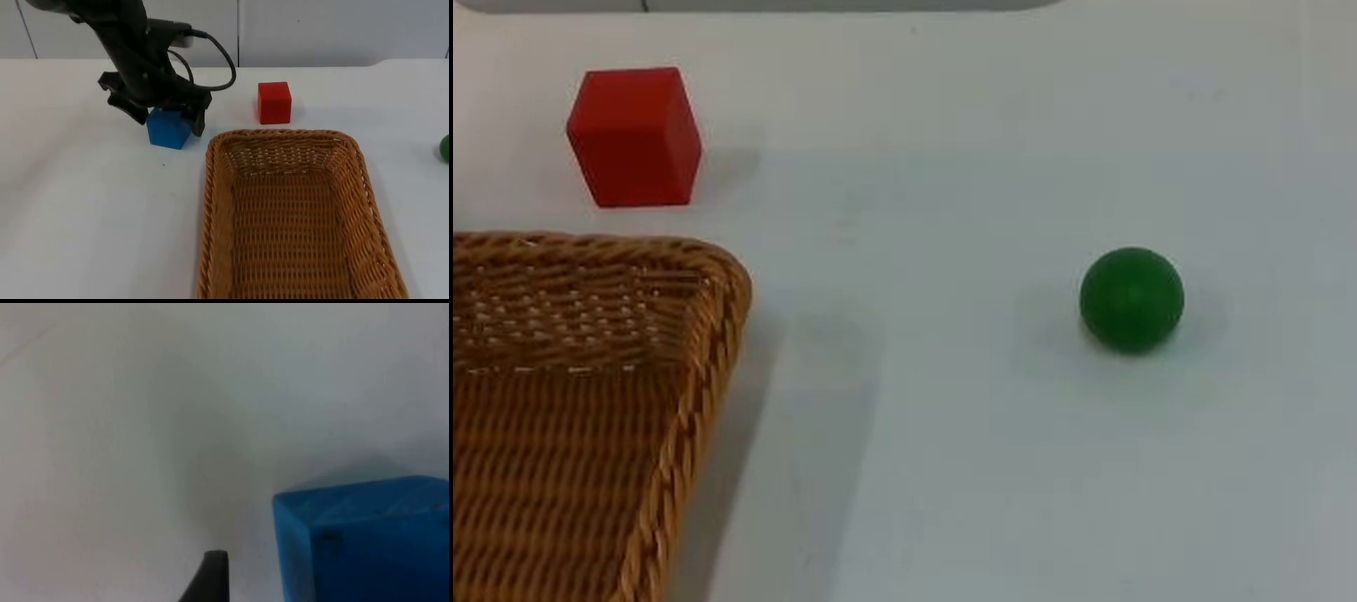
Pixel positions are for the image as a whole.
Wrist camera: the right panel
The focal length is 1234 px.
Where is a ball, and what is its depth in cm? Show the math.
Position in the image: (1135, 300)
Opposite edges: (1131, 247), (1131, 354)
Span in the image = 354 - 247 = 107 px
Real span ≈ 4.5 cm
Distance from the camera = focal length * real span / span in the image = 1234 * 4.5 / 107 = 51.9 cm
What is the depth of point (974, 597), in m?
0.46
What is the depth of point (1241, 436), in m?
0.50
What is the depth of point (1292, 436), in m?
0.50
